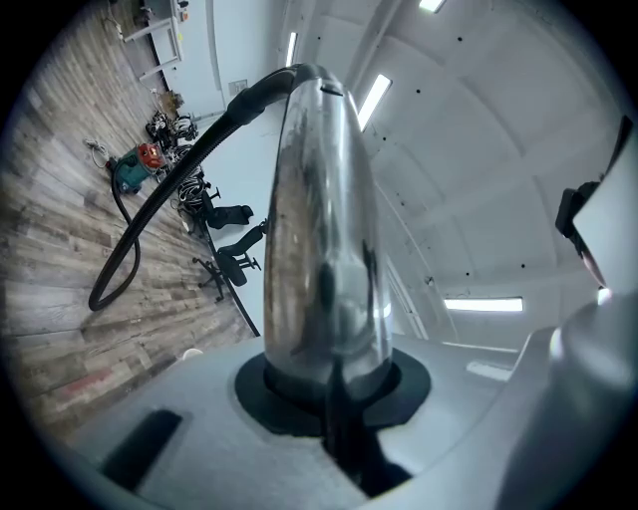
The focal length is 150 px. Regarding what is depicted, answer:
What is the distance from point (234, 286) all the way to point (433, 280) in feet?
10.958

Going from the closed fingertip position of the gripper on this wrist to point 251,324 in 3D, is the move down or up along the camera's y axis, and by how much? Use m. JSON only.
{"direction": "down", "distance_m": 1.185}

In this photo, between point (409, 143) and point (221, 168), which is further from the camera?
point (221, 168)

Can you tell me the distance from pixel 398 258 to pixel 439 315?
1.652 m

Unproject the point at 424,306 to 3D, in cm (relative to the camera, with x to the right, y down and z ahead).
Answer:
(230.1, 123.1, 306.1)

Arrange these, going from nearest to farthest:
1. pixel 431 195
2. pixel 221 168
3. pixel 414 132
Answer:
pixel 414 132
pixel 431 195
pixel 221 168

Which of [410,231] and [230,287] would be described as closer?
[230,287]

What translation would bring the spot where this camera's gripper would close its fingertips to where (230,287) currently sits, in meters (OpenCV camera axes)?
(-1.660, 0.540, 2.261)

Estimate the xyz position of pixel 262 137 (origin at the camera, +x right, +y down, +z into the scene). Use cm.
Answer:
(-153.9, -285.7, 304.2)

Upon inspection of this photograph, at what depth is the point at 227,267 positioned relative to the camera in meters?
1.757

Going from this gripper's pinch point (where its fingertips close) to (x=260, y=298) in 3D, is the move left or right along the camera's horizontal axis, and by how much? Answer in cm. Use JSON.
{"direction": "left", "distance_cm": 114.6}

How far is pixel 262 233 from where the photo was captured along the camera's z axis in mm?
2189

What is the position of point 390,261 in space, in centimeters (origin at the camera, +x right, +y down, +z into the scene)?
(120.7, 14.7, 268.4)

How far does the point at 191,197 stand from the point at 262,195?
130.7cm

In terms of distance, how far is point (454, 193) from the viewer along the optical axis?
191.7cm

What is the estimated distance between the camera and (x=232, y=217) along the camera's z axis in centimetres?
232.5

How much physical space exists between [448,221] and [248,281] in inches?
145.86

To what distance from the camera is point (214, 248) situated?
7.849 ft

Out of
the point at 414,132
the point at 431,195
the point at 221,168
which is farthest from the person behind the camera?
the point at 221,168

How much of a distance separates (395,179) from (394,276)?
1.917 m

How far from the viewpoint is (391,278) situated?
2.761m

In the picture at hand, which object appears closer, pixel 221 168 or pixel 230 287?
pixel 230 287

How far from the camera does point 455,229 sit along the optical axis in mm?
2181

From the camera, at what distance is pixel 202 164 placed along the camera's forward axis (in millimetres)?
2519

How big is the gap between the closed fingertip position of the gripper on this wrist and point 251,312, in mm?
2813

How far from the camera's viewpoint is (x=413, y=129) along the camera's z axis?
1.841 meters

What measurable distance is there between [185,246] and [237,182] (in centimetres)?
180.4
